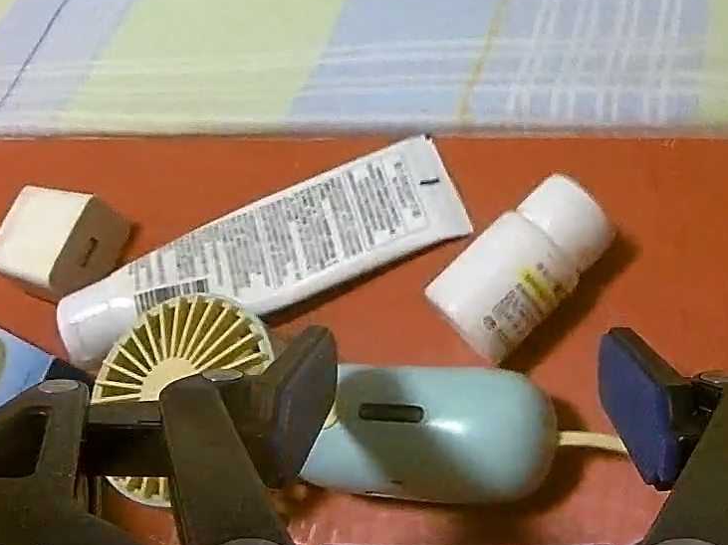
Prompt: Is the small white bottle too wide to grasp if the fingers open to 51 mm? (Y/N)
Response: N

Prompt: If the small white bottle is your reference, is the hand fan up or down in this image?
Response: down

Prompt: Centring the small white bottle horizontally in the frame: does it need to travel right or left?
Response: left

